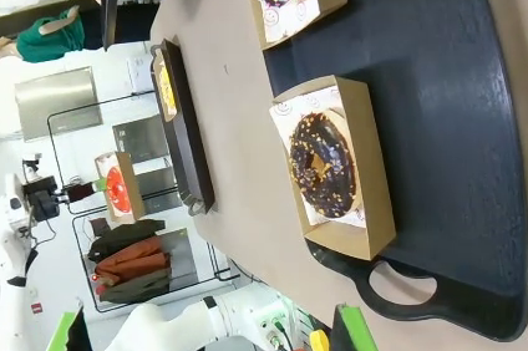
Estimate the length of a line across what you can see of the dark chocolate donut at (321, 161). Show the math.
Real size: about 9.1 cm
Edges: (300, 120), (346, 213)
Size in the image = sqrt((346 - 300)^2 + (213 - 120)^2) = 104 px
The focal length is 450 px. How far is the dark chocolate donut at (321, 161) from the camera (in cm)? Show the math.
Depth = focal length * real size / size in the image = 450 * 9.1 / 104 = 39.4 cm
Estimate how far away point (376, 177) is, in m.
0.333
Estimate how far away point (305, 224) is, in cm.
45.8
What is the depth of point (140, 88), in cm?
425.6
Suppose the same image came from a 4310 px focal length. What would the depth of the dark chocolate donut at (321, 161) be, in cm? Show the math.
Depth = focal length * real size / size in the image = 4310 * 9.1 / 104 = 377.1 cm
